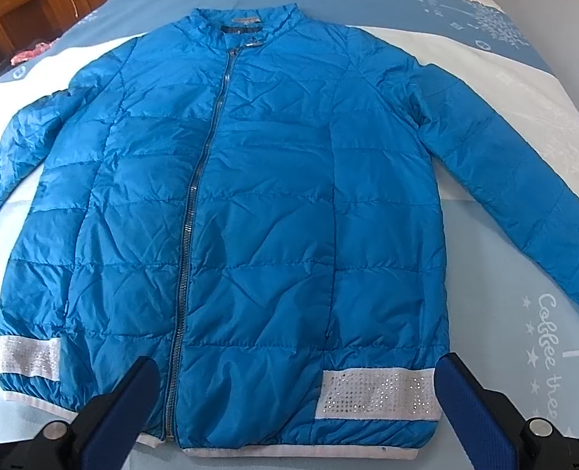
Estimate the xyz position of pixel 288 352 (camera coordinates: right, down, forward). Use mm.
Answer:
(-1, 84, 237)

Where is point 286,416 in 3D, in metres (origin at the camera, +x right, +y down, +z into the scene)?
(-0.002, 0.129, 0.221)

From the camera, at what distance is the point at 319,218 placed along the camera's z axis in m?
0.288

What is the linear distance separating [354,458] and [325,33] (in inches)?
19.97

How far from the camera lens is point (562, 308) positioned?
0.264 m

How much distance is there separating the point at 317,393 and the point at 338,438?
1.46 inches

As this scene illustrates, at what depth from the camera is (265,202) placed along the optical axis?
29.5 centimetres

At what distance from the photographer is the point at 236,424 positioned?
216 mm

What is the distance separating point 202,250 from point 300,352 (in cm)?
11.5

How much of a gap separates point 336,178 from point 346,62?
0.673 feet

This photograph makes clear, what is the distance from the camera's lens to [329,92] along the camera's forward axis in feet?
1.255

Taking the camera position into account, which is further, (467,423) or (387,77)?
(387,77)

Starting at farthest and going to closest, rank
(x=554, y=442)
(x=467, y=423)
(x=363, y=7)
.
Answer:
(x=363, y=7) → (x=467, y=423) → (x=554, y=442)

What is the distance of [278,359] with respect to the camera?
23.5cm

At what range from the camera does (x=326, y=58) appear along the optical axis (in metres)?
0.414

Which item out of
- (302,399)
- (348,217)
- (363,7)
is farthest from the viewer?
(363,7)

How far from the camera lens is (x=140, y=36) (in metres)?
0.480

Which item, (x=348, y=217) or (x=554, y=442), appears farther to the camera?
(x=348, y=217)

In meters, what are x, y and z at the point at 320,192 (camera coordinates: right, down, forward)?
(0.027, -0.037, 0.301)

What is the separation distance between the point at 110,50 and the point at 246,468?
1.895 ft

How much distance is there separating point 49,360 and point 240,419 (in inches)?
7.39

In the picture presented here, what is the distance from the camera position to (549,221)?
0.957 feet

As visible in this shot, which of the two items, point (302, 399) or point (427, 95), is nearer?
point (302, 399)
